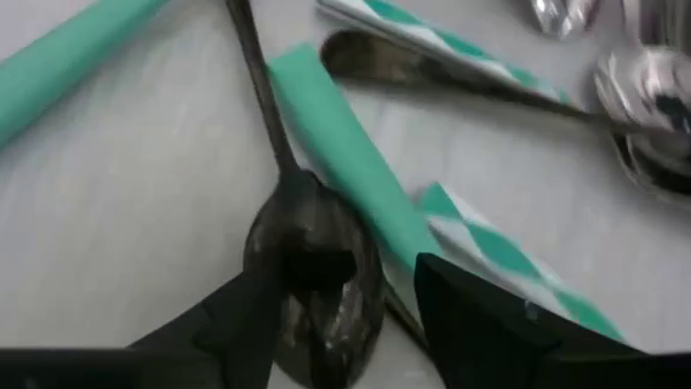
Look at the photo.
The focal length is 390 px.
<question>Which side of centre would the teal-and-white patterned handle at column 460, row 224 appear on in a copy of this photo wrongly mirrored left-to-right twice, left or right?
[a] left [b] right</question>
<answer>b</answer>
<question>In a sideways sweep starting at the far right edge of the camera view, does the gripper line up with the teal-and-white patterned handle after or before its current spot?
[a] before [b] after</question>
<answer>a</answer>
